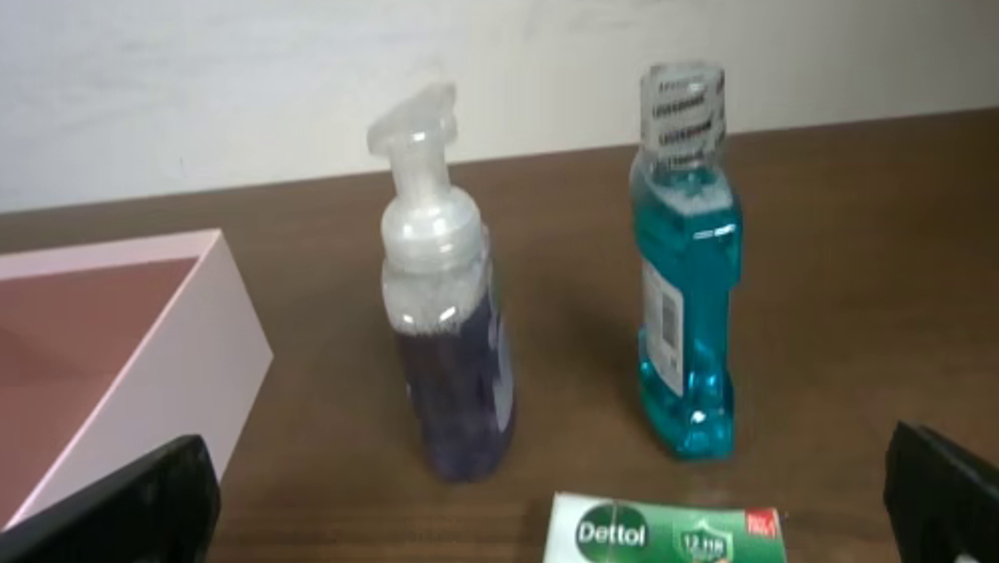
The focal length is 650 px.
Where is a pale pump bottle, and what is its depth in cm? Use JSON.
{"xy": [437, 271], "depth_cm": 25.5}
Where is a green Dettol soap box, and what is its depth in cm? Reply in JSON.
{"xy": [627, 547], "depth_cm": 23.6}
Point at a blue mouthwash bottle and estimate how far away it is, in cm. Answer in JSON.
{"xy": [685, 205], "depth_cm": 23.8}
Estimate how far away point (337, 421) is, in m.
0.35
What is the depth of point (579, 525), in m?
0.25
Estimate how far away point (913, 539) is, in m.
0.09
